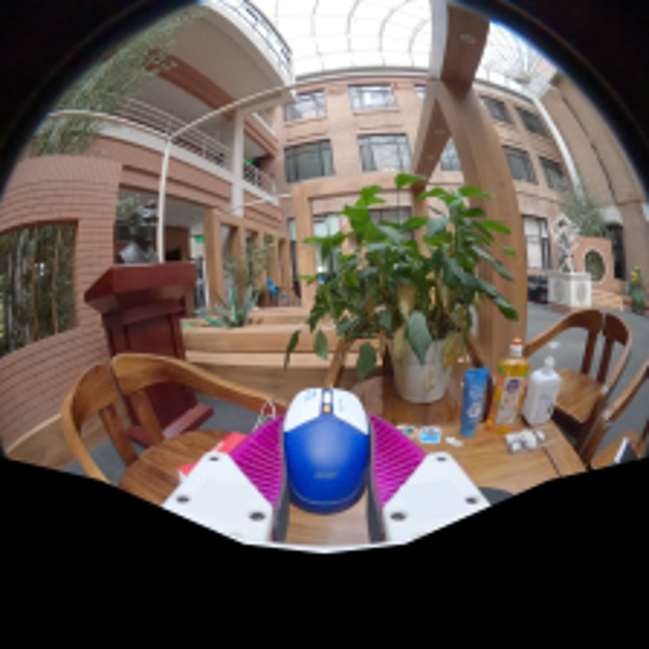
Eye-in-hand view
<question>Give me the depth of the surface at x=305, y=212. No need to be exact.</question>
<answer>4.5 metres</answer>
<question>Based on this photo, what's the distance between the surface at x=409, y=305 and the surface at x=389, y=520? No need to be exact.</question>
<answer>0.8 metres</answer>
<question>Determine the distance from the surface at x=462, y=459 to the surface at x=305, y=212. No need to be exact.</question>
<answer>4.8 metres</answer>
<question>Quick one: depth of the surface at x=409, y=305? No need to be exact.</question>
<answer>0.9 metres</answer>
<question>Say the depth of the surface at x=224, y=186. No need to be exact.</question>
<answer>5.6 metres</answer>
